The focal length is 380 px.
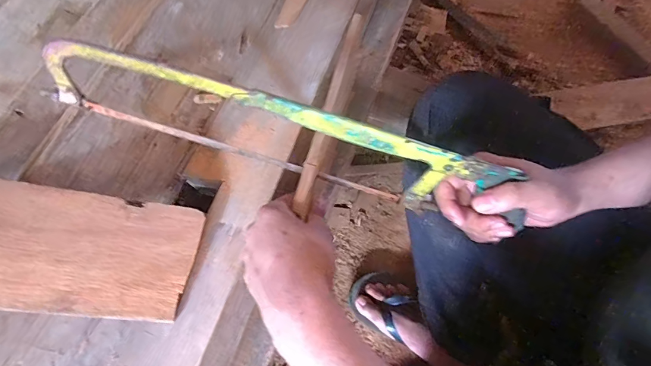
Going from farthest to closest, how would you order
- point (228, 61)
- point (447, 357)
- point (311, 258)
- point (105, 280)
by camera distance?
point (447, 357)
point (228, 61)
point (105, 280)
point (311, 258)

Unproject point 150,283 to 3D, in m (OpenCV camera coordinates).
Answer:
(-0.163, 0.093, 0.350)

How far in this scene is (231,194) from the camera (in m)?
0.407

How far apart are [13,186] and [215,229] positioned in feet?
0.589

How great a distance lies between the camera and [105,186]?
40.5cm

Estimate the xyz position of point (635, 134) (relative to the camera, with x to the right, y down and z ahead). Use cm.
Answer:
(71.7, -11.2, 87.3)

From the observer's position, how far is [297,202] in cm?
33.5

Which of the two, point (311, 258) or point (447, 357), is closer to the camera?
point (311, 258)

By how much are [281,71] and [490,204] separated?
316 mm

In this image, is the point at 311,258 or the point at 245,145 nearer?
the point at 311,258

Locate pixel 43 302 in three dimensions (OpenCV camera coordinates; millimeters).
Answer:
(-236, 100, 315)

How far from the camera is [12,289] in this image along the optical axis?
0.311m

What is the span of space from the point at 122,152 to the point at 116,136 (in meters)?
0.017

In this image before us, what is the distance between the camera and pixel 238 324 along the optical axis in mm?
365

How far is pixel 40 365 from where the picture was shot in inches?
14.00

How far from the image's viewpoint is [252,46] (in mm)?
539

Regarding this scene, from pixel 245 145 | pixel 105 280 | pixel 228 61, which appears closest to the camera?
pixel 105 280

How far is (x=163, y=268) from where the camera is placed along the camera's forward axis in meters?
0.359

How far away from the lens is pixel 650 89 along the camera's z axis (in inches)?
37.12

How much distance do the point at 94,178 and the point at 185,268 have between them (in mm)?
143

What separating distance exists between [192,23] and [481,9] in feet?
2.980

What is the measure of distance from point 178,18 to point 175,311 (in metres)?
0.352

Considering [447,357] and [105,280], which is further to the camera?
[447,357]
